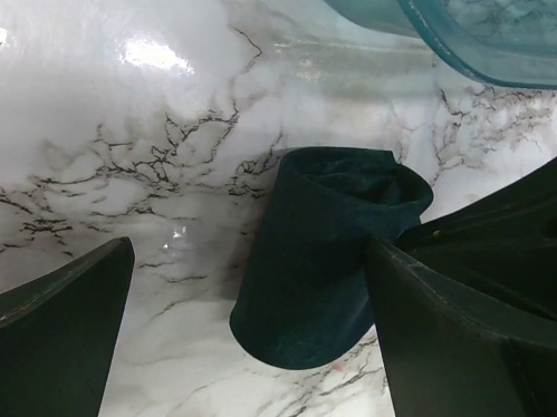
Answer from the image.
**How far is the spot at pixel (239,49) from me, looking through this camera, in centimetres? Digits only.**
17

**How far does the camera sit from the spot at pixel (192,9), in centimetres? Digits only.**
16

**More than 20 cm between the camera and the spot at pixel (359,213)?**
Nope.

